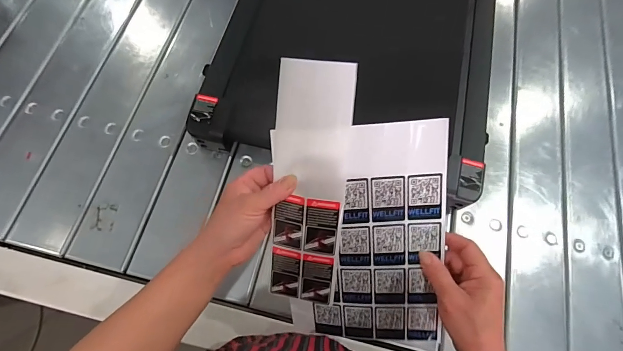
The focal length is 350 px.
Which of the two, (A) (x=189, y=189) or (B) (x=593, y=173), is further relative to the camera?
(B) (x=593, y=173)

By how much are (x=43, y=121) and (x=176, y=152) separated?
0.816ft

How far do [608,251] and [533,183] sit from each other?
0.164m

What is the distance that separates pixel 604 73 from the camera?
29.56 inches

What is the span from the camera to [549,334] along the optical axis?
21.77 inches

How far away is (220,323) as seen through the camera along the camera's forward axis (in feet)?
1.671

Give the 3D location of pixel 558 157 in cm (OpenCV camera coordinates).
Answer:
(47.5, -3.5, 66.5)

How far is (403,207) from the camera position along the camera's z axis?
357 millimetres

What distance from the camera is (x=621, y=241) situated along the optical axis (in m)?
0.619

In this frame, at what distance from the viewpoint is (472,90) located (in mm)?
626

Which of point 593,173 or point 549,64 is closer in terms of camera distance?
point 593,173

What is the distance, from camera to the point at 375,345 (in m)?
0.528

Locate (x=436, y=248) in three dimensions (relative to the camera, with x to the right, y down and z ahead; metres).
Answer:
(0.133, 0.078, 0.366)

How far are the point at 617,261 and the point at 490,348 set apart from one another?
1.562 feet

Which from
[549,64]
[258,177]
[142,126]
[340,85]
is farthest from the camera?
[549,64]

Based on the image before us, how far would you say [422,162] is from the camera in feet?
1.121

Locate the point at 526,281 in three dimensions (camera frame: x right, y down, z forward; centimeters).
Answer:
(36.4, 17.9, 58.3)

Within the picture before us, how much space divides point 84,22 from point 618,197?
3.686 ft

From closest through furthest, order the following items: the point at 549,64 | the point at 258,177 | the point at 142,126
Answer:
the point at 258,177 → the point at 142,126 → the point at 549,64

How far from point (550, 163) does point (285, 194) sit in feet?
1.889

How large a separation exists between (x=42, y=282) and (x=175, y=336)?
378mm

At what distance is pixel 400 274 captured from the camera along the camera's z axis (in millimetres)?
382

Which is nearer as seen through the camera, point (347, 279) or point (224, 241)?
point (224, 241)
